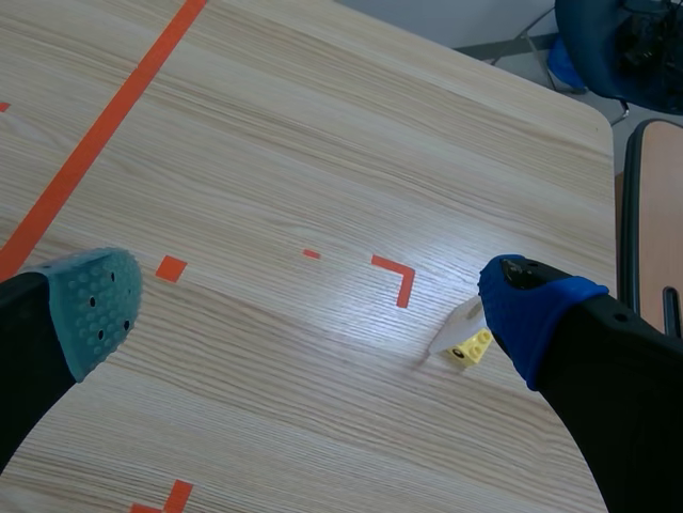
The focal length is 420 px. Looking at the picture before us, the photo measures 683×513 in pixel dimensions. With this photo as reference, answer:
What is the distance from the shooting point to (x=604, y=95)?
3.737 feet

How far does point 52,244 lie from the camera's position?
13.05 inches

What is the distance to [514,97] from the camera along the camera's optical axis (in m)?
0.53

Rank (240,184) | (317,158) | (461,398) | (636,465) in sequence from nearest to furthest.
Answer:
(636,465) < (461,398) < (240,184) < (317,158)

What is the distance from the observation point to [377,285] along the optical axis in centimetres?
38.3

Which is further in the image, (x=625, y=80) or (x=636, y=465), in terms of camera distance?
(x=625, y=80)

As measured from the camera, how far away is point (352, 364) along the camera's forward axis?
0.35 metres

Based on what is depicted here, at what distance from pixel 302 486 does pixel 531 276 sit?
27.9 centimetres

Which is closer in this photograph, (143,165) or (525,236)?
(143,165)

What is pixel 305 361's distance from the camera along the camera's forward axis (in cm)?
34.2

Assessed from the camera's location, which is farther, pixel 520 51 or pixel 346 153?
pixel 520 51

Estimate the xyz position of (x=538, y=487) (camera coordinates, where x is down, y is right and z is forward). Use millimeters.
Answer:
(196, 160, 346)

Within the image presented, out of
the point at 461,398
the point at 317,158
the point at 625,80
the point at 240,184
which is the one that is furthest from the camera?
the point at 625,80

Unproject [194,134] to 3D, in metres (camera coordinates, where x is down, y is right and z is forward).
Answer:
(-0.116, -0.147, 0.399)

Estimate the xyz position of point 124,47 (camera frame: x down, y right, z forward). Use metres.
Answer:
(-0.210, -0.227, 0.419)

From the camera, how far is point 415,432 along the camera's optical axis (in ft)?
1.12

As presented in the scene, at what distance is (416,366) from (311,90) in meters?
0.31

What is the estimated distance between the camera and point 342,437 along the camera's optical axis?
32.6 centimetres

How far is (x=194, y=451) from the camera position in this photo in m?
0.30

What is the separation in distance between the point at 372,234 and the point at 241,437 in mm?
208

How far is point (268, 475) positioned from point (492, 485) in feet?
0.60

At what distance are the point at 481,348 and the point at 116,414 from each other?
0.29 m

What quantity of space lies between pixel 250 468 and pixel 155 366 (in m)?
0.10
